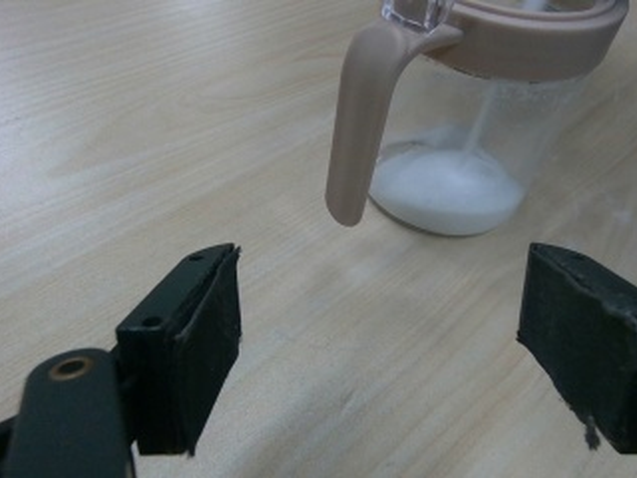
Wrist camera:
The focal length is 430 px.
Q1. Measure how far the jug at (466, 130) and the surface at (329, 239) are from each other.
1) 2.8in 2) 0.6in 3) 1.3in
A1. 1

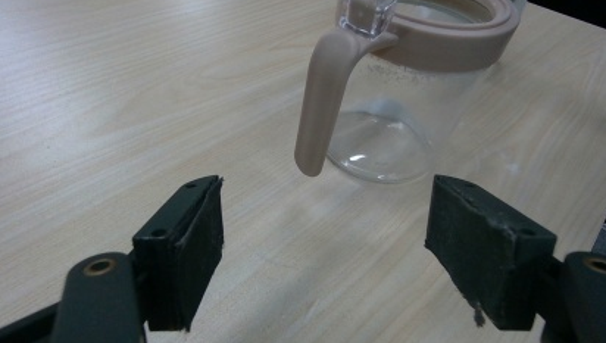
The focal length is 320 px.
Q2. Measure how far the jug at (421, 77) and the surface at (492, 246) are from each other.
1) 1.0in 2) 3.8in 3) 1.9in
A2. 2

